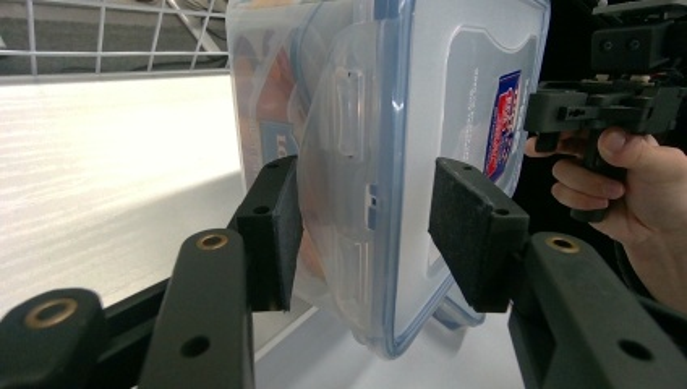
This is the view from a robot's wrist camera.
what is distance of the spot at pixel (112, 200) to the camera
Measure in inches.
13.4 in
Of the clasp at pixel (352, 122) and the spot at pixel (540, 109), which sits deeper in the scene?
the spot at pixel (540, 109)
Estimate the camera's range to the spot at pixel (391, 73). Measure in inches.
3.8 in
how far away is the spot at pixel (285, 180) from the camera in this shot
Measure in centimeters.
10.0 cm
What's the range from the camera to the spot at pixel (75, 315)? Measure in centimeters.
5.7 cm
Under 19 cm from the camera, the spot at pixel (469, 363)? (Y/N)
N
